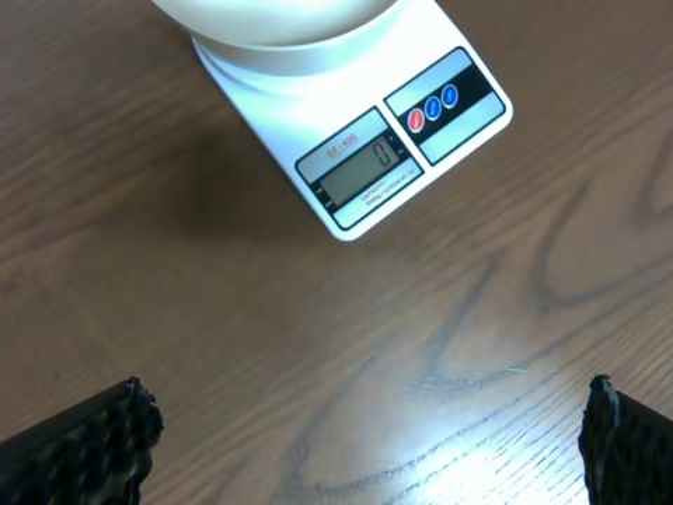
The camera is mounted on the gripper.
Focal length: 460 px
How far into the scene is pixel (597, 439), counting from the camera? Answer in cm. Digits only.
9.0
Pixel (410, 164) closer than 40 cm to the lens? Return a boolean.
True
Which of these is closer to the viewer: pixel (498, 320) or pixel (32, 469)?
pixel (32, 469)
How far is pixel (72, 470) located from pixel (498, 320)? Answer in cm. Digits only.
26.7
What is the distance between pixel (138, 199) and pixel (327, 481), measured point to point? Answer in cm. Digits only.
22.3
